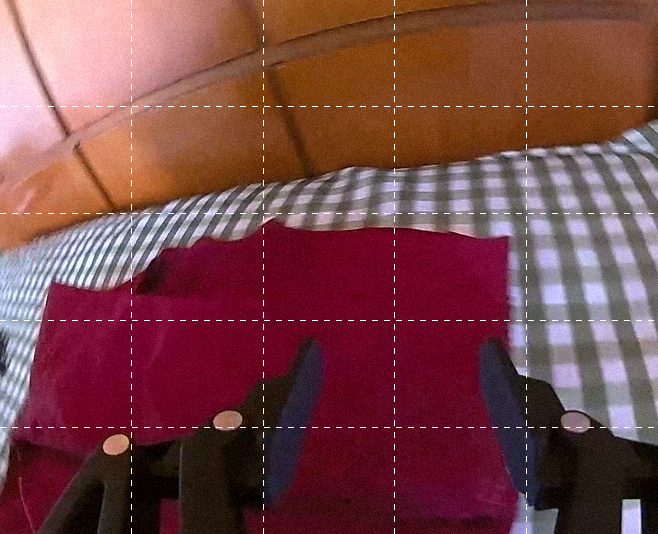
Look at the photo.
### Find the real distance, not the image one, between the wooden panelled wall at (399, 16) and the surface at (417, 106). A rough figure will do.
9 centimetres

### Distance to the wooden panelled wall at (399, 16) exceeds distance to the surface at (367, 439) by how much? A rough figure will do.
9 centimetres

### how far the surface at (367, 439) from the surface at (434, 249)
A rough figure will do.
13 centimetres

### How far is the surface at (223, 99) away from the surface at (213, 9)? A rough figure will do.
10 centimetres

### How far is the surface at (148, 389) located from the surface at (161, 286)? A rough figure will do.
11 centimetres

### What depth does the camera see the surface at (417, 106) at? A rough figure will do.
34 centimetres

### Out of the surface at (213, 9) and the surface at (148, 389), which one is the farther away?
the surface at (213, 9)

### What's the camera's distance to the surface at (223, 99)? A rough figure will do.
39 centimetres

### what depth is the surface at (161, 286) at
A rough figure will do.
34 centimetres

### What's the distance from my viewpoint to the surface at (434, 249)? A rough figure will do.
25 centimetres

